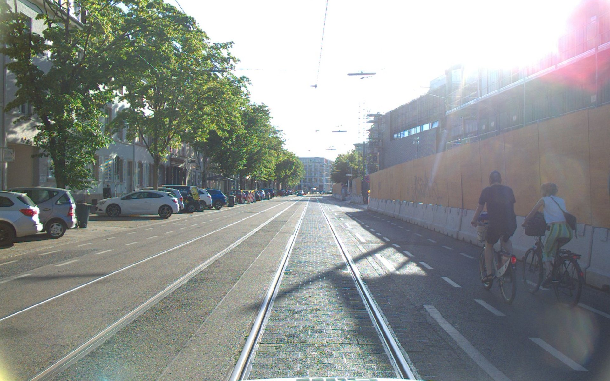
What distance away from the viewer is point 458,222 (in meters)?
17.6

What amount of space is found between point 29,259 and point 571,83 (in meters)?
20.3

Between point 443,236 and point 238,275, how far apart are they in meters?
10.8

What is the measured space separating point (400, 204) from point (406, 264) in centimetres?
1861

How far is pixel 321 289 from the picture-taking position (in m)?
8.10

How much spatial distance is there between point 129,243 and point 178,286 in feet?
25.4

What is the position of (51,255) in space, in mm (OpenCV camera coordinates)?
(-6423, 1604, 12774)

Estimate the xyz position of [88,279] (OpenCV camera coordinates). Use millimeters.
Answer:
(-3765, 1487, 8716)

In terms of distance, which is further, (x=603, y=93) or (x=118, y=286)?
(x=603, y=93)

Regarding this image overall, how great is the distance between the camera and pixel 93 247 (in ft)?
47.4

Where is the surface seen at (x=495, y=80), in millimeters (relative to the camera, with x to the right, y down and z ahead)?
(10088, -5536, 27898)

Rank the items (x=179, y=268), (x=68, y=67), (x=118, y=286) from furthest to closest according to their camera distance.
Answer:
(x=68, y=67)
(x=179, y=268)
(x=118, y=286)

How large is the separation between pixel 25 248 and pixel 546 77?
2037cm

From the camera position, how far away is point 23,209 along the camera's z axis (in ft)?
47.8

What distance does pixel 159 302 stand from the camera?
7011mm

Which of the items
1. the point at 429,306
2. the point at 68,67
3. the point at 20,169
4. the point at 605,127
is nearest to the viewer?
the point at 429,306

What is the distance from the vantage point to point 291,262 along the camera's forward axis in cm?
1107

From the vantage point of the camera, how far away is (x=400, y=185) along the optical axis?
29.5 metres

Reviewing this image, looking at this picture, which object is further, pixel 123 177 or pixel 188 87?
pixel 123 177

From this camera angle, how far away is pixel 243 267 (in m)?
10.1

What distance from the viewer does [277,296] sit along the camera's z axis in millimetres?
7520

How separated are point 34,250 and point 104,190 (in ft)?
70.6

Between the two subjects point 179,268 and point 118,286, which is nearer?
point 118,286
